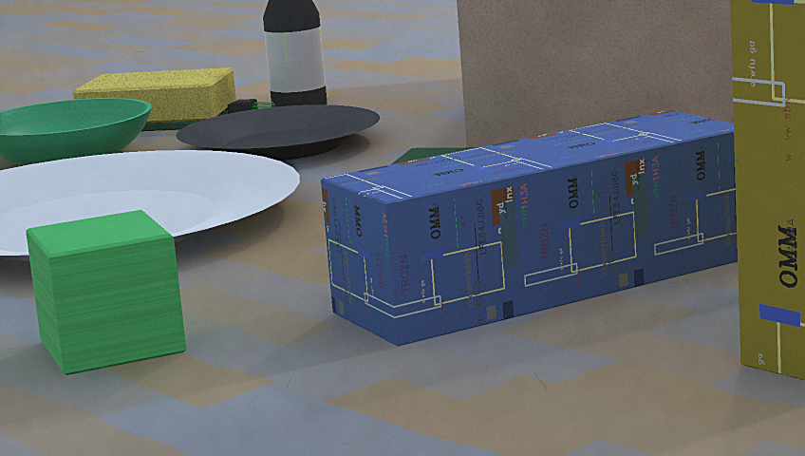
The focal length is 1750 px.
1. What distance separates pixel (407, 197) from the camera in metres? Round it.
0.8
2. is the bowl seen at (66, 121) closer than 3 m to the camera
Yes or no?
Yes.
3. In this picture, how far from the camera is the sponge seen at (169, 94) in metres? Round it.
1.3
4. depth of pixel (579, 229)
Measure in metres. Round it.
0.8
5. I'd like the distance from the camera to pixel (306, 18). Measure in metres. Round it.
1.3
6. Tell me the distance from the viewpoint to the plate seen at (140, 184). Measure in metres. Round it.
1.1
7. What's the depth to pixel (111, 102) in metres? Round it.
1.3
